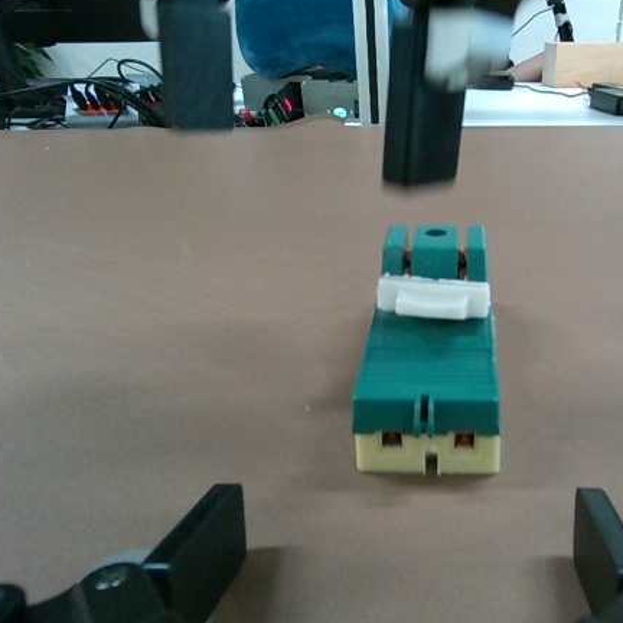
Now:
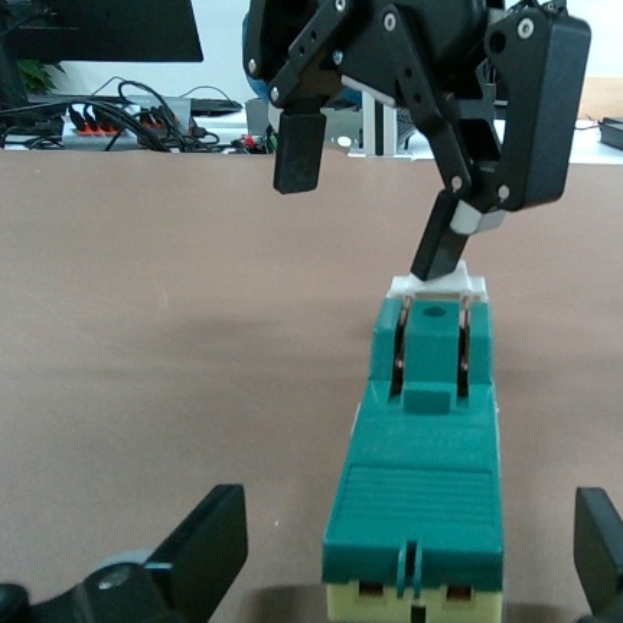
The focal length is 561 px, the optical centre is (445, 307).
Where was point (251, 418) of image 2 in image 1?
[277, 337]
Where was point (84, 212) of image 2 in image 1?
[98, 182]
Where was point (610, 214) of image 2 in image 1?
[597, 168]
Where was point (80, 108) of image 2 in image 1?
[81, 88]
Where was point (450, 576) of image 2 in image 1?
[457, 423]
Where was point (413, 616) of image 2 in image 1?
[427, 462]
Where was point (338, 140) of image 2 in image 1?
[334, 111]
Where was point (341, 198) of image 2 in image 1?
[340, 162]
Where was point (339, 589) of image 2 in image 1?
[366, 439]
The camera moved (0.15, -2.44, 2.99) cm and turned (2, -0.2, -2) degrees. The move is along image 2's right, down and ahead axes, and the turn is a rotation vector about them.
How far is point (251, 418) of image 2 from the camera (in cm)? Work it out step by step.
In image 1: (277, 337)
Lens distortion: small
Without the rotation = (277, 337) rotated by (-2, 0.2, 2) degrees = (277, 351)
Parallax in y = 351 - 418 = -67 px
Pixels from centre = 351 - 307 = 44 px
Depth = (focal length × move down - pixels from centre × move ahead) / parallax = (561 × (-2.44) - 44 × 2.99) / (-67) = (-1368.84 - 131.56) / (-67) = -1500.4 / (-67) = 22.4 cm
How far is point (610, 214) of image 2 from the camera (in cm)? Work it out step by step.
In image 1: (597, 168)
Lens distortion: small
Without the rotation = (597, 168) rotated by (-2, 0.2, 2) degrees = (602, 194)
Parallax in y = 194 - 214 = -20 px
Pixels from centre = 194 - 307 = -113 px
Depth = (focal length × move down - pixels from centre × move ahead) / parallax = (561 × (-2.44) - (-113) × 2.99) / (-20) = (-1368.84 - (-337.87)) / (-20) = -1030.97 / (-20) = 51.5 cm
